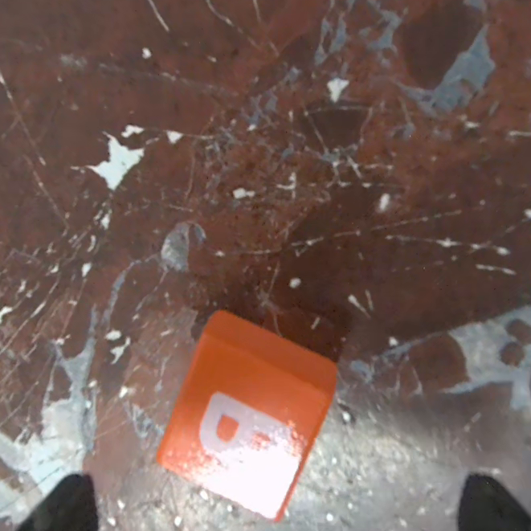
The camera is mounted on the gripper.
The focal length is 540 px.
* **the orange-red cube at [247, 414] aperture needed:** 30 mm
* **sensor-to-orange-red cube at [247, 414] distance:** 112 mm
